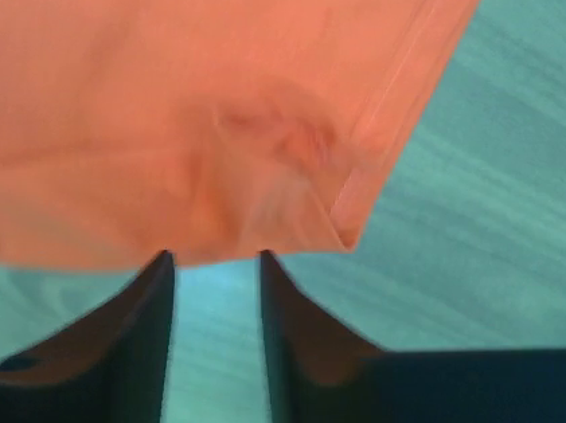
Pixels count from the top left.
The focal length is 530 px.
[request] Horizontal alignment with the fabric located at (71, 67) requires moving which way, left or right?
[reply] left
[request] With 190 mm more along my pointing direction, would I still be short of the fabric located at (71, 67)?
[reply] no
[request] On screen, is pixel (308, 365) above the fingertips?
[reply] no
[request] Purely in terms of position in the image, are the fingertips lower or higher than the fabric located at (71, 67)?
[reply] lower
